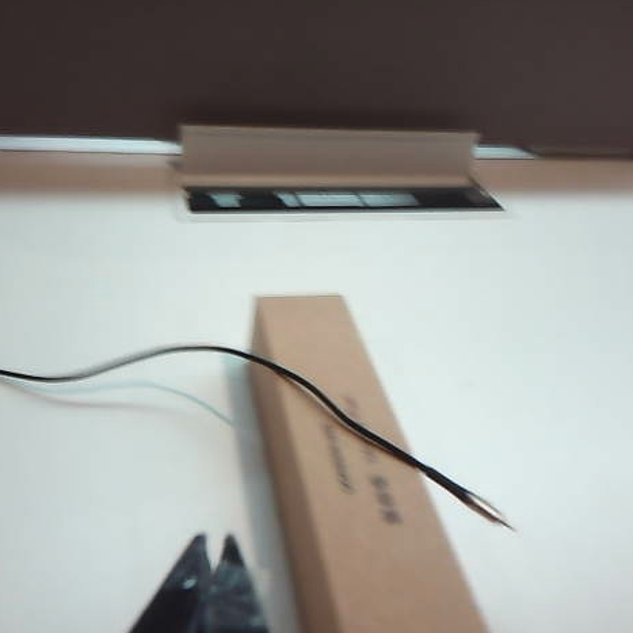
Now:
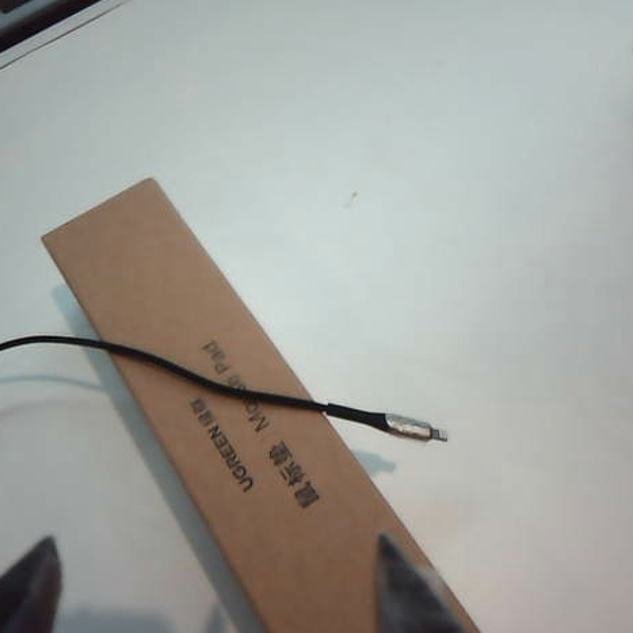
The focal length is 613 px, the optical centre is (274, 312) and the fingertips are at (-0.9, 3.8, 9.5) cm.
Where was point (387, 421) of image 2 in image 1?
[470, 495]
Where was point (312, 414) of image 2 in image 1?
[412, 468]
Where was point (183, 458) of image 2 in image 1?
[306, 456]
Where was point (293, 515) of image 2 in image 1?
[377, 524]
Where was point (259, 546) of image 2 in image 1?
[343, 532]
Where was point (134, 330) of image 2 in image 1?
[299, 368]
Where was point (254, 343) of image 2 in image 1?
[382, 410]
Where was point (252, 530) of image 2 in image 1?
[342, 520]
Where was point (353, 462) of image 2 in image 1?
[435, 512]
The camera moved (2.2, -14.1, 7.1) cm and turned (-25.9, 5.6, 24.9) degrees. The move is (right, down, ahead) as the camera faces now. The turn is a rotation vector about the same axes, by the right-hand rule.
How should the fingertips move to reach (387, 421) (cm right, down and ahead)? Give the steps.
In image 1: (470, 495)
Lens distortion: small
With the camera's turn undone = (470, 495) rotated by (25.9, -5.6, -24.9) degrees = (404, 135)
Shift in y = 135 - 421 = -286 px
Pixels from centre = 135 - 312 = -177 px
Depth = (focal length × move down - pixels from centre × move ahead) / shift = (613 × (-14.1) - (-177) × 7.1) / (-286) = (-8643.3 - (-1256.7)) / (-286) = -7386.6 / (-286) = 25.8 cm
Right of the camera = (x - centre x) × depth / focal length = (387 - 274) × 25.8 / 613 = 4.8 cm
Down from the camera = (y - centre y) × depth / focal length = (421 - 312) × 25.8 / 613 = 4.6 cm
Offset = (right, down, depth) - fingertips = (4.8, 4.6, 25.8) - (-0.9, 3.8, 9.5) = (5.7, 0.8, 16.3) cm
Is that point where the fingertips would close? no
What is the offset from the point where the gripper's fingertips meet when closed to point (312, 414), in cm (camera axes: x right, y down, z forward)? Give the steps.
In image 1: (412, 468)
Lens distortion: small
With the camera's turn undone = (412, 468) rotated by (25.9, -5.6, -24.9) degrees = (344, 135)
Shift in y = 135 - 414 = -279 px
Pixels from centre = 135 - 312 = -177 px
Depth = (focal length × move down - pixels from centre × move ahead) / shift = (613 × (-14.1) - (-177) × 7.1) / (-279) = (-8643.3 - (-1256.7)) / (-279) = -7386.6 / (-279) = 26.5 cm
Right of the camera = (x - centre x) × depth / focal length = (312 - 274) × 26.5 / 613 = 1.6 cm
Down from the camera = (y - centre y) × depth / focal length = (414 - 312) × 26.5 / 613 = 4.4 cm
Offset = (right, down, depth) - fingertips = (1.6, 4.4, 26.5) - (-0.9, 3.8, 9.5) = (2.5, 0.6, 17.0) cm
Is that point where the fingertips would close? no
